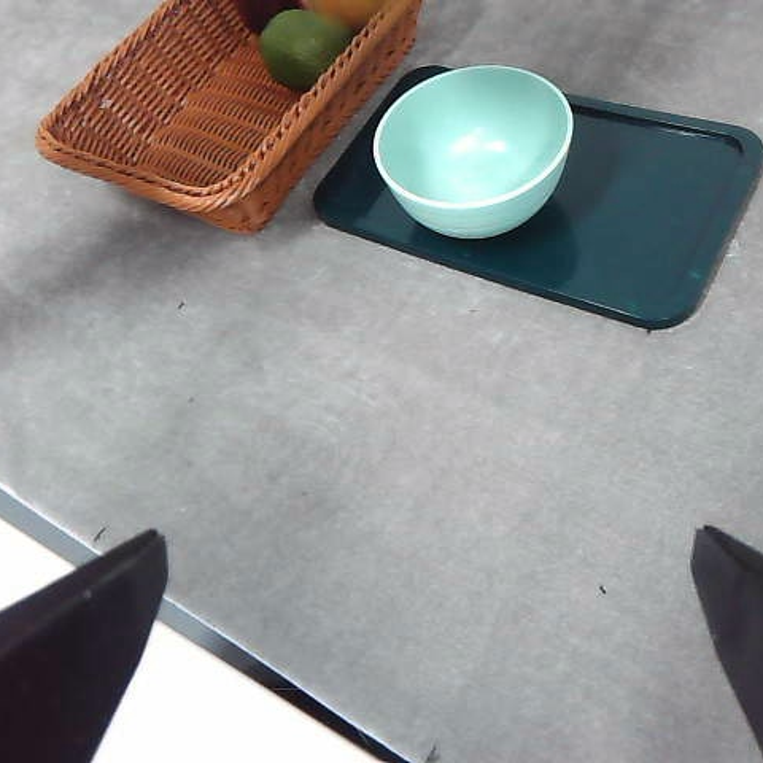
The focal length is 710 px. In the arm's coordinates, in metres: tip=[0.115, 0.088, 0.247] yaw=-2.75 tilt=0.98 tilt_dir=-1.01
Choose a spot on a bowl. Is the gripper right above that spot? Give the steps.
Bowl: at (474, 148)
Where the gripper would land: (549, 742)
Offset right in the image ≈ -0.017 m
Offset up in the image ≈ 0.353 m
Image right, in the arm's axes = (cos(yaw), sin(yaw)) = (cos(-2.75), sin(-2.75)) = (-0.924, -0.382)
Image up, in the arm's axes = (-sin(yaw), cos(yaw)) = (0.382, -0.924)
Move = offset right × image right + offset up × image up = -0.017 × (-0.924, -0.382) + 0.353 × (0.382, -0.924) = (0.151, -0.320) m
Target = tip + move = (0.115, 0.088) + (0.151, -0.320) = (0.266, -0.232) m
Length of the move = √(0.151² + (-0.320)²) = 0.354 m
Lined up (within 0.02 m)? 0.354 ≥ 0.02, so no
